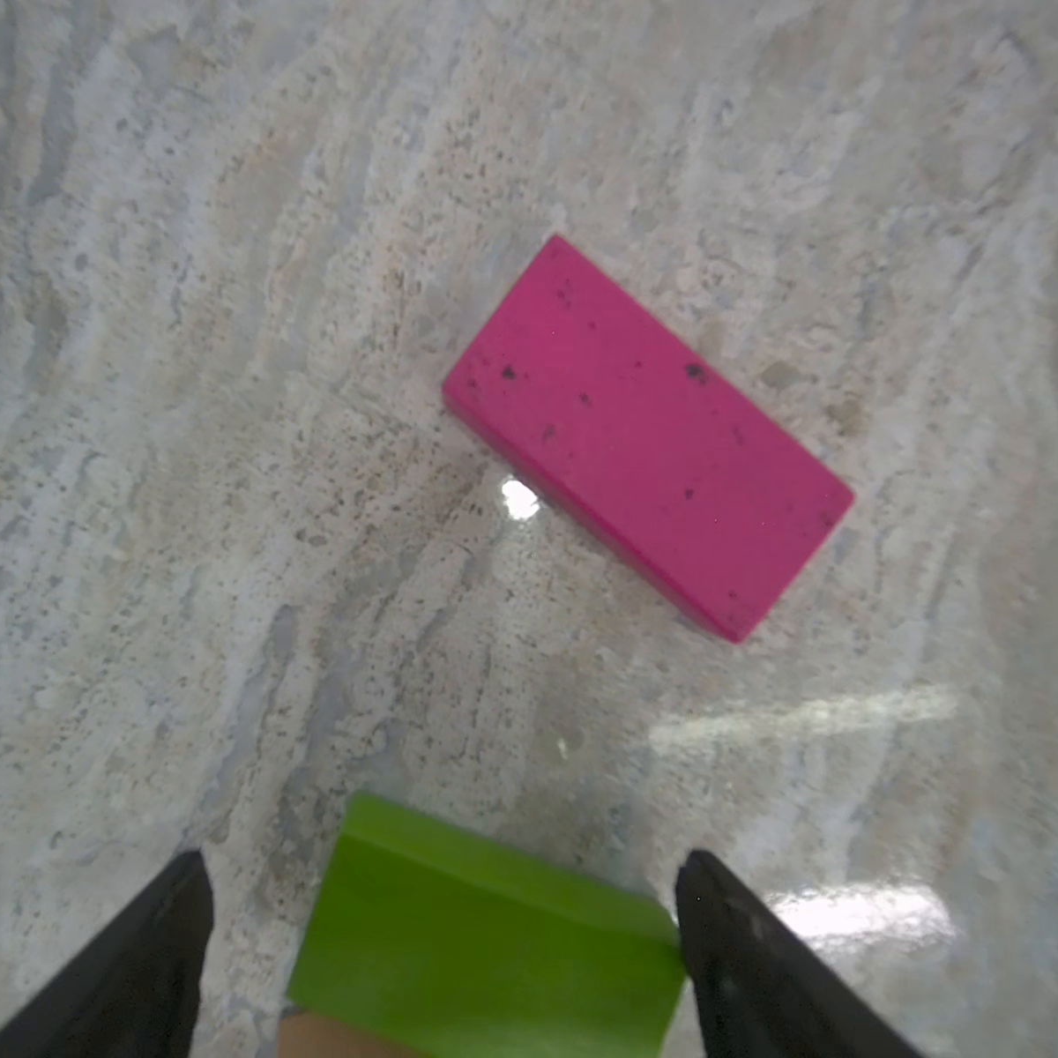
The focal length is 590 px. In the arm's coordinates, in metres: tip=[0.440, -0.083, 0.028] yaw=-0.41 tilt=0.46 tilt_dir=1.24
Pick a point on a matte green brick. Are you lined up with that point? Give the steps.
Matte green brick: pixel (486, 933)
Where the gripper would land: (448, 873)
Gap right in the image ≈ 0.006 m
Gap up in the image ≈ -0.006 m
Image right, in the arm's axes = (cos(yaw), sin(yaw)) = (cos(-0.41), sin(-0.41)) = (0.917, -0.399)
Image up, in the arm's axes = (-sin(yaw), cos(yaw)) = (0.399, 0.917)
Move = gap right × image right + gap up × image up = 0.006 × (0.917, -0.399) + (-0.006) × (0.399, 0.917) = (0.003, -0.008) m
Target = tip + move = (0.440, -0.083) + (0.003, -0.008) = (0.443, -0.091) m
Length of the move = √(0.003² + (-0.008)²) = 0.009 m
Lined up (within 0.02 m)? 0.009 < 0.02, so yes
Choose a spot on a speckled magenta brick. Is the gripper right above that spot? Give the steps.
Speckled magenta brick: pixel (649, 438)
Where the gripper would land: (448, 873)
Gap right in the image ≈ 0.031 m
Gap up in the image ≈ 0.065 m
Image right, in the arm's axes = (cos(yaw), sin(yaw)) = (cos(-0.41), sin(-0.41)) = (0.917, -0.399)
Image up, in the arm's axes = (-sin(yaw), cos(yaw)) = (0.399, 0.917)
Move = gap right × image right + gap up × image up = 0.031 × (0.917, -0.399) + 0.065 × (0.399, 0.917) = (0.054, 0.047) m
Target = tip + move = (0.440, -0.083) + (0.054, 0.047) = (0.494, -0.036) m
Length of the move = √(0.054² + 0.047²) = 0.072 m
Lined up (within 0.02 m)? 0.072 ≥ 0.02, so no
